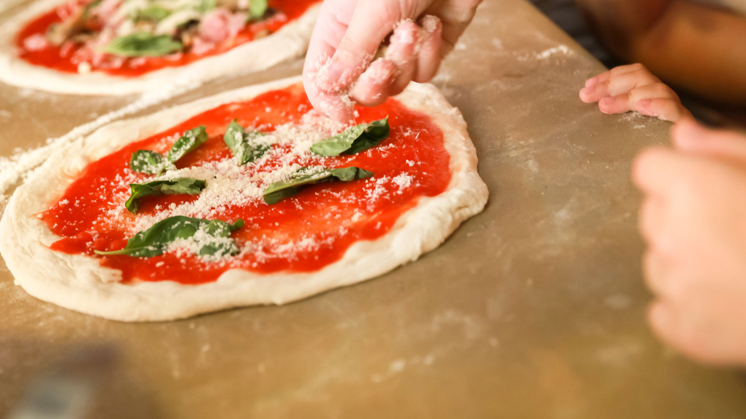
Can you tell how far the green basil leaf located at <181, 232> is from the camera (centimetres)? Roughly is fine. Answer: 53 centimetres
Determine the length of the green basil leaf located at <181, 232>. Answer in centimetres. Roughly is fine. Answer: 8 centimetres
Report the longest visible dimension of the raw pizza dough located at <232, 285>. Answer in centimetres. Roughly is fine. Answer: 27 centimetres
